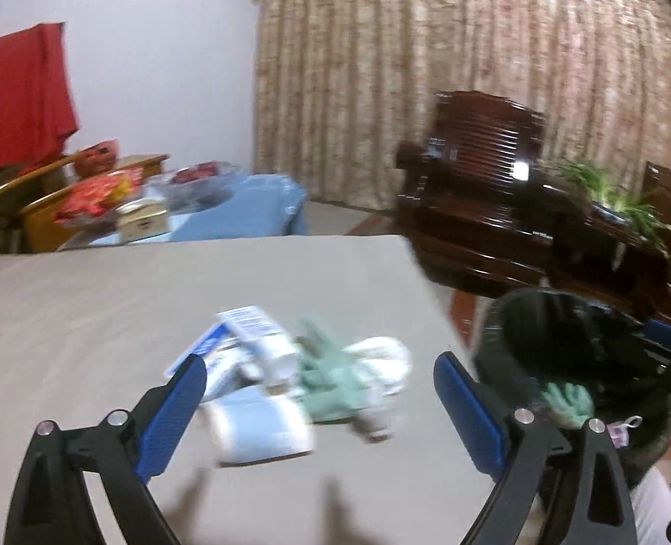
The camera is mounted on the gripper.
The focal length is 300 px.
**From where this photo was taken, how far away is the spot at pixel (427, 346)?**
12.9 in

**How far from the camera would you say the spot at pixel (302, 108) is?**
82.3 in

**Find the depth of the spot at pixel (99, 331).**
11.7 in

**What's the z-distance of the spot at pixel (132, 386) from the camera?**
9.4 in

**Depth reading at the spot at pixel (347, 185)?**
88.5 in

**please estimate depth for the spot at pixel (340, 166)**
86.5 in

**Give the depth of the spot at pixel (251, 237) relative to the camera.**
22.4 in

